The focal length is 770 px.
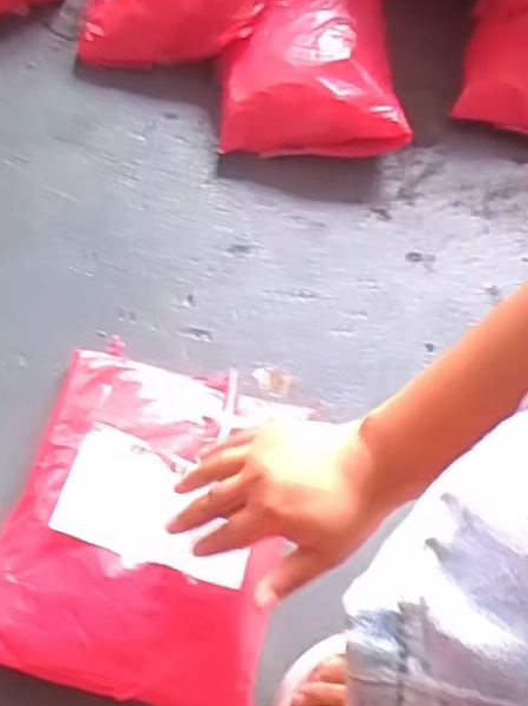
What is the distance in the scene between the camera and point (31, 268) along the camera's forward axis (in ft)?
2.147

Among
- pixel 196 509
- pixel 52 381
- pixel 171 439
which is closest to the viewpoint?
pixel 196 509

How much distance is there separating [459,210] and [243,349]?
26.3 cm

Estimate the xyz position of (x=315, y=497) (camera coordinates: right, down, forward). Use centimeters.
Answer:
(2.9, 8.2, 44.5)

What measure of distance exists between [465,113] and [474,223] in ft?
0.509

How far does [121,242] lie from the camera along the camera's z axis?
0.680 meters

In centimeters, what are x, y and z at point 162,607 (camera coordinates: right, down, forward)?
(-6.5, 16.3, 49.6)

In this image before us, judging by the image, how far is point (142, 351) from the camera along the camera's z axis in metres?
0.632

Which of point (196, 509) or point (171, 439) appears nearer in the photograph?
point (196, 509)

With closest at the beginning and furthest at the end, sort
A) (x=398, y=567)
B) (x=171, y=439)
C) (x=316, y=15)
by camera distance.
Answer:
(x=398, y=567)
(x=171, y=439)
(x=316, y=15)

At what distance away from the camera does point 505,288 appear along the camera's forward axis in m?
0.704

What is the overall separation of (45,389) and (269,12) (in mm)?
457

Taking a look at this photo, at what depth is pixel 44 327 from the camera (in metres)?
0.629

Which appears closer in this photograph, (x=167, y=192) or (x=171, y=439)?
(x=171, y=439)

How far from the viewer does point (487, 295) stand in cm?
69.8

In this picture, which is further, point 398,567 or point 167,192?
point 167,192

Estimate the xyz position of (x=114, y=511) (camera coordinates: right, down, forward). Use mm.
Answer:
(-99, 105, 508)

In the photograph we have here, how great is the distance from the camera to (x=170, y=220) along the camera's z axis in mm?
702

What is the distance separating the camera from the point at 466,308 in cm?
69.0

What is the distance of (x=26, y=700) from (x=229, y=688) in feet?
0.424

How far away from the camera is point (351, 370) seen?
0.646 m

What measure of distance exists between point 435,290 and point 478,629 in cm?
55.3

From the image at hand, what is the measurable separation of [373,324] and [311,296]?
5.9 cm
